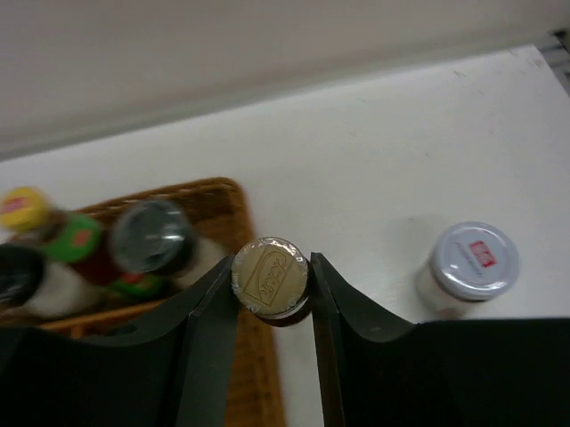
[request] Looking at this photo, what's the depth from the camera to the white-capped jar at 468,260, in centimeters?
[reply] It's 27.1 centimeters away.
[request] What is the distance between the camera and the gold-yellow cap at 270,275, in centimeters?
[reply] The camera is 11.8 centimeters from the gold-yellow cap at 270,275.
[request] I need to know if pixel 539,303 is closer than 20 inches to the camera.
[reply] yes
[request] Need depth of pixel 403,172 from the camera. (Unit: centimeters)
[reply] Looks like 42.0 centimeters.
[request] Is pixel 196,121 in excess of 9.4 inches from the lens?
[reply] yes
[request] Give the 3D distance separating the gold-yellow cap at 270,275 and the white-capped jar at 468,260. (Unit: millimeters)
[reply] 213 millimeters or so.
